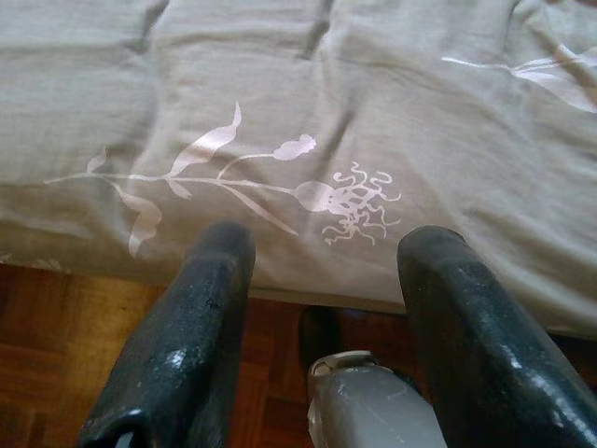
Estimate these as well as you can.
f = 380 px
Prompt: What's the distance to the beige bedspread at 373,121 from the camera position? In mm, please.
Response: 268 millimeters

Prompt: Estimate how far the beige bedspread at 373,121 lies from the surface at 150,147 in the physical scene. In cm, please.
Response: 16.5 centimeters

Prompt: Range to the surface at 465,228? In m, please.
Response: 0.250 meters

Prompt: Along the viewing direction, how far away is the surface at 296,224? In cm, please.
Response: 26.7 centimeters

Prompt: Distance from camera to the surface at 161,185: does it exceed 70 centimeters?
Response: no

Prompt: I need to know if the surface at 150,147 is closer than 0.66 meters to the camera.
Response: yes

